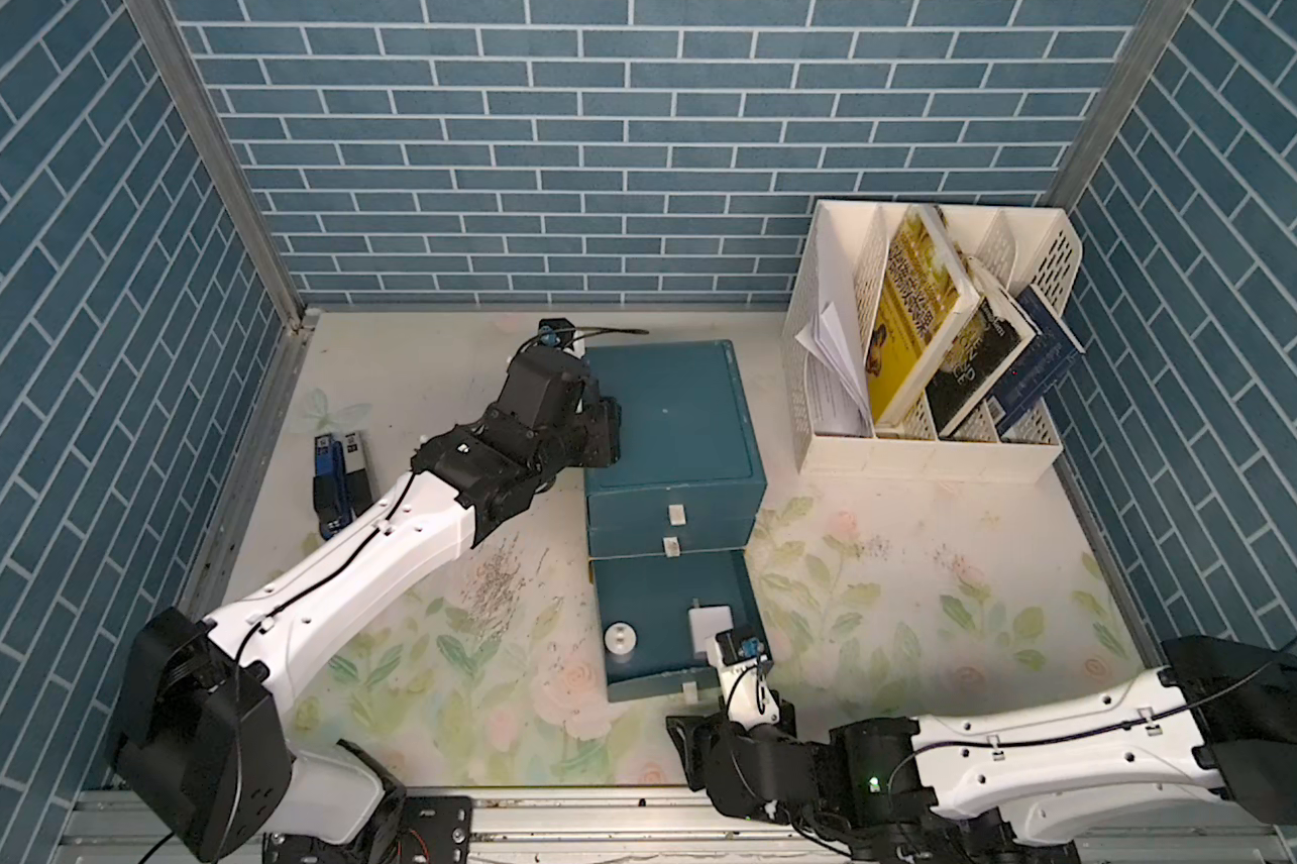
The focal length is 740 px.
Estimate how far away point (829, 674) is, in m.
0.863
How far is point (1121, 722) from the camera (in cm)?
47.5
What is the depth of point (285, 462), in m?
1.048
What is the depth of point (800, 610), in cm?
91.4
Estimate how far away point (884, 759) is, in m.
0.562
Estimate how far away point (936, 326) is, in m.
0.920
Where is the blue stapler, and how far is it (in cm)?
(330, 458), 102.0 cm
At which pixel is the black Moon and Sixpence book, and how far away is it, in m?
(982, 352), 0.975 m
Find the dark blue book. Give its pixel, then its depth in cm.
(1054, 346), 97.5 cm
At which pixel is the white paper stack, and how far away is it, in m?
(822, 333), 0.854 m
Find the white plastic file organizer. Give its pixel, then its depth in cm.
(924, 340), 94.5 cm
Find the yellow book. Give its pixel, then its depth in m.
(931, 292), 0.934 m
